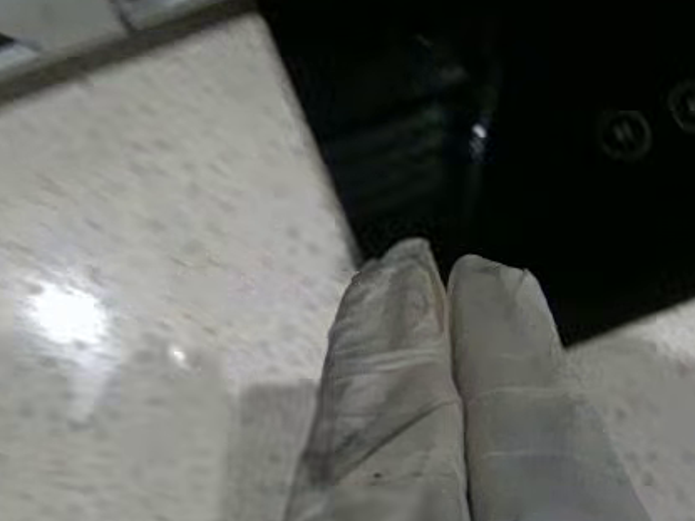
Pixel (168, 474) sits 24.7cm from the camera.
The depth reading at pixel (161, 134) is 27.4cm.
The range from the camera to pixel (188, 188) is 26.9cm.
